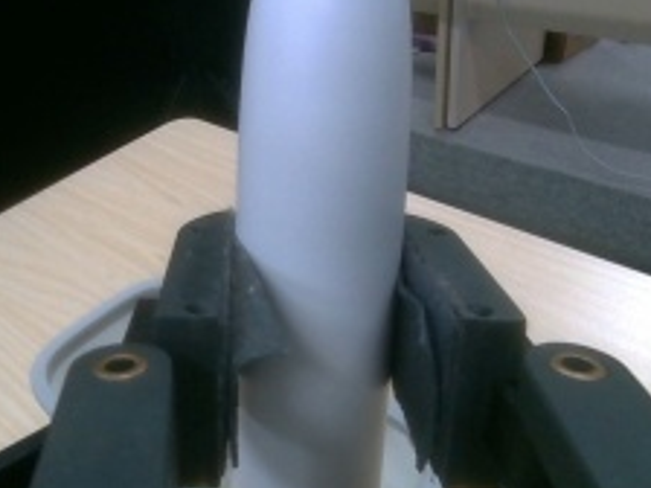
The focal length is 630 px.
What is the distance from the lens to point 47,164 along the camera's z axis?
42.97 inches

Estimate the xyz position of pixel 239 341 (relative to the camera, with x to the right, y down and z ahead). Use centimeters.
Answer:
(-1.1, 1.3, 8.2)

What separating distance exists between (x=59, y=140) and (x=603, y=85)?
1.725 m

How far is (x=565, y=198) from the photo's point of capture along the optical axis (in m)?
1.743

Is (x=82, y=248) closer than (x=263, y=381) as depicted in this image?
No

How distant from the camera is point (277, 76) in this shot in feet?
0.276

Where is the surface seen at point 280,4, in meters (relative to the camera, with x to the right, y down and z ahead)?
(-0.006, -0.032, 0.083)

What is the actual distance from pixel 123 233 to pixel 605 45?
2.279m

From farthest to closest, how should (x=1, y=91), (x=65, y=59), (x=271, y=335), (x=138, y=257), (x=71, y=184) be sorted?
(x=65, y=59)
(x=1, y=91)
(x=71, y=184)
(x=138, y=257)
(x=271, y=335)

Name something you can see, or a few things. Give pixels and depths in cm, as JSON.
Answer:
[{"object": "toothbrush", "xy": [321, 207], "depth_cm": 8.6}]

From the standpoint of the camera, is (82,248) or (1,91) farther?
(1,91)

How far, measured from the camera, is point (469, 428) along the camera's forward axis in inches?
3.14

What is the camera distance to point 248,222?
91mm

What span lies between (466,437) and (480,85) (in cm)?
199.3

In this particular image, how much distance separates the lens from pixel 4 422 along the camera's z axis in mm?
347

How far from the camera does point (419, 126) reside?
1992mm

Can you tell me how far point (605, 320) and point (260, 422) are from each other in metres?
0.344

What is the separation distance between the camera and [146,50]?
1207 millimetres
